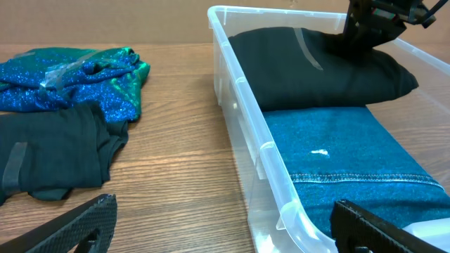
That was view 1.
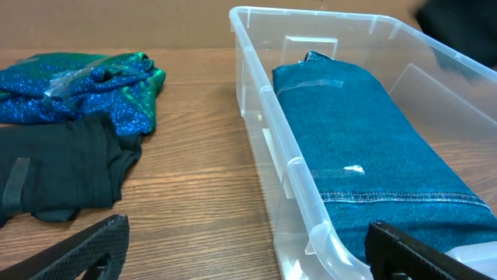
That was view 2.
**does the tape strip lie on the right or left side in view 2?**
Left.

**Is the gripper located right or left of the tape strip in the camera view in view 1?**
Right.

